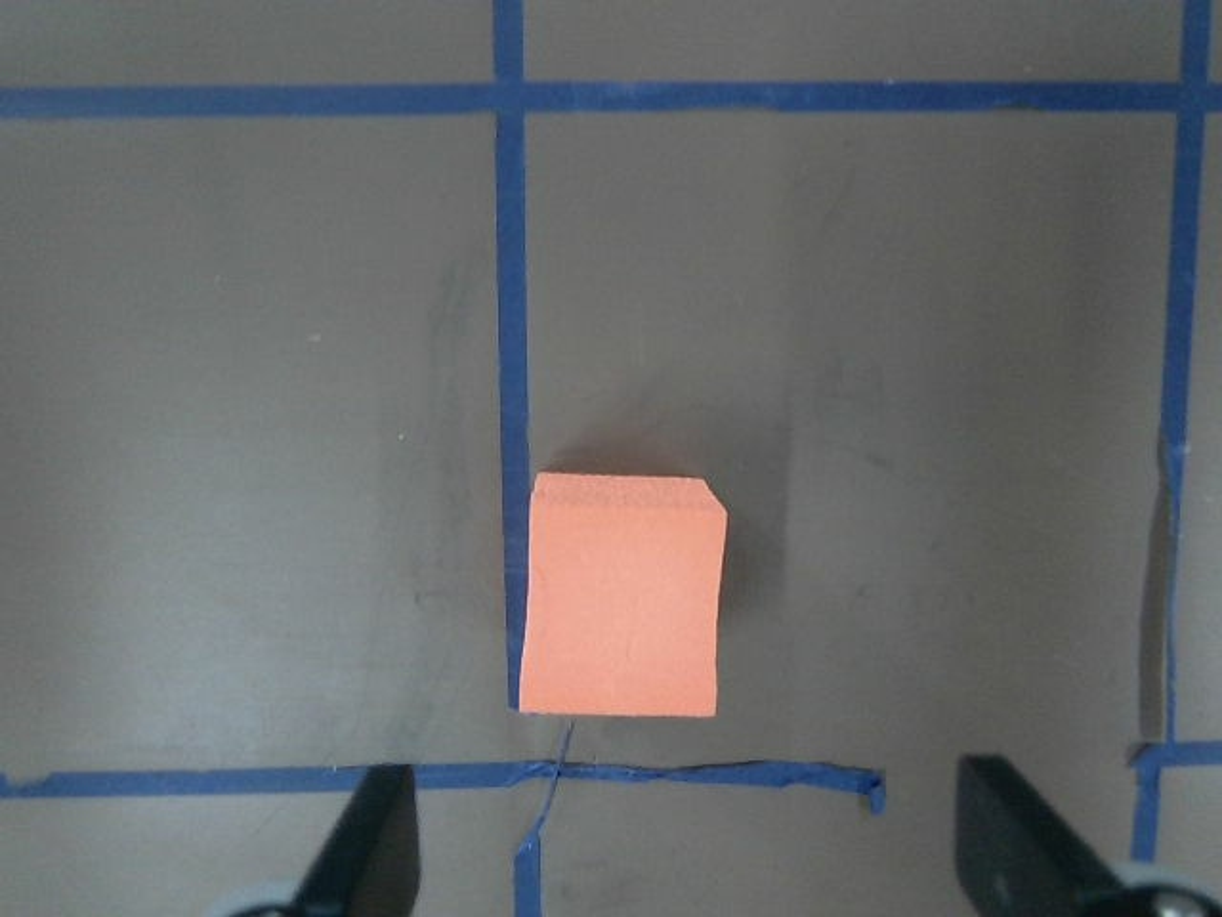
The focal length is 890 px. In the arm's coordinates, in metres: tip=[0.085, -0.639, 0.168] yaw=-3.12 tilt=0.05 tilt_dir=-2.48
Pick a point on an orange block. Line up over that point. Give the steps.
Orange block: at (625, 549)
Spot straight below the gripper: (644, 633)
Gap right in the picture ~ -0.005 m
Gap up in the picture ~ 0.025 m
Picture right, in the arm's axes = (cos(yaw), sin(yaw)) = (cos(-3.12), sin(-3.12)) = (-1.000, -0.022)
Picture up, in the arm's axes = (-sin(yaw), cos(yaw)) = (0.022, -1.000)
Move = gap right * picture right + gap up * picture up = -0.005 * (-1.000, -0.022) + 0.025 * (0.022, -1.000) = (0.006, -0.025) m
Target = tip + move = (0.085, -0.639) + (0.006, -0.025) = (0.091, -0.664) m
Length of the move = sqrt(0.006**2 + (-0.025)**2) = 0.026 m
Already lined up (within 0.02 m)? 0.026 >= 0.02, so no
